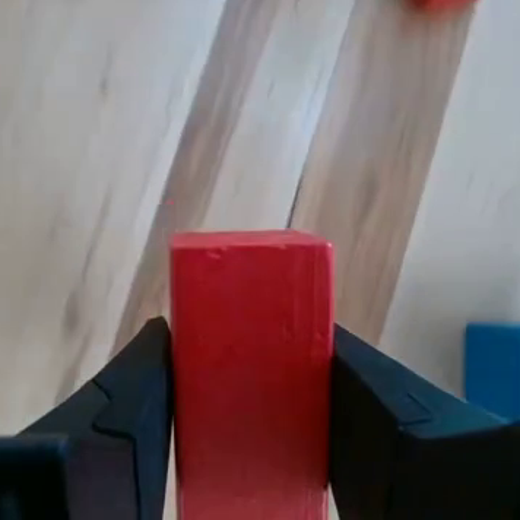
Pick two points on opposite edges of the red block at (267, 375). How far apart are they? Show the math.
Real span ≈ 2.8 cm
Opposite edges: (174, 375), (329, 375)
Apparent span = 329 - 174 = 155 px
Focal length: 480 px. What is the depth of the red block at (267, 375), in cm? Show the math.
Distance = focal length * real span / apparent span = 480 * 2.8 / 155 = 8.7 cm
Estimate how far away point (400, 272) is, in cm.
16.6
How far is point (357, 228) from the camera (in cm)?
16.6
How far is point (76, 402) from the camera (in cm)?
6.8
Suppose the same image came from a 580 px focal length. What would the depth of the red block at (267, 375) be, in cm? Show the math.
Distance = focal length * real span / apparent span = 580 * 2.8 / 155 = 10.5 cm
